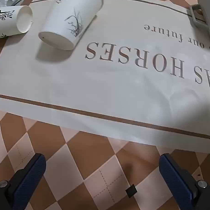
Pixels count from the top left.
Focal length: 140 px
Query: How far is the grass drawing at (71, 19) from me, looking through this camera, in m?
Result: The camera is 0.139 meters from the grass drawing at (71, 19).
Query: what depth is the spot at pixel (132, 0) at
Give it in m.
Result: Roughly 0.203 meters.
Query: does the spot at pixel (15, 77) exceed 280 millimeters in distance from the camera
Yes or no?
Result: No.
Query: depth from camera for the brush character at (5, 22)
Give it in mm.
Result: 154 millimeters or so.
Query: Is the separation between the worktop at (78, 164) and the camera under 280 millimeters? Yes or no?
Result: Yes.
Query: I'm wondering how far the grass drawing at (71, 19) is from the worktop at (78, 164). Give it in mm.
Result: Just about 169 millimeters.
